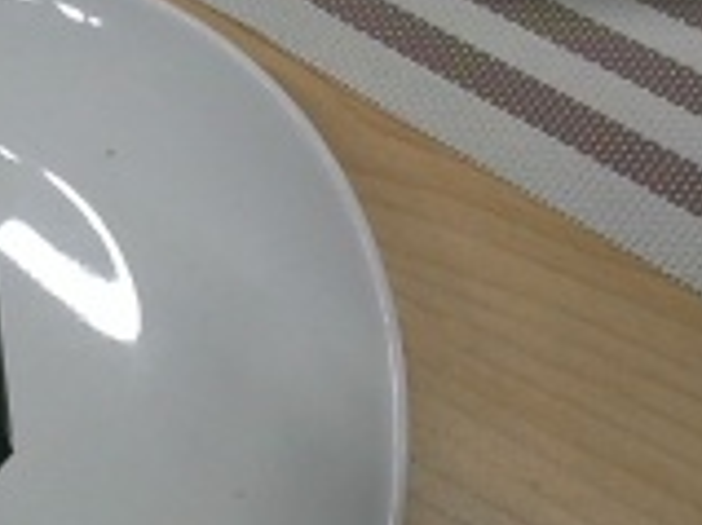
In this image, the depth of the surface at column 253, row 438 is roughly 0.15 m.
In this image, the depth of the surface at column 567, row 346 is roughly 0.17 m.
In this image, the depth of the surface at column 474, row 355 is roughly 0.16 m.
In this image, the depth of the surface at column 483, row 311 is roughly 0.17 m.
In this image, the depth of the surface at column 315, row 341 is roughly 0.15 m.
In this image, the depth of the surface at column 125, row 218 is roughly 0.17 m.
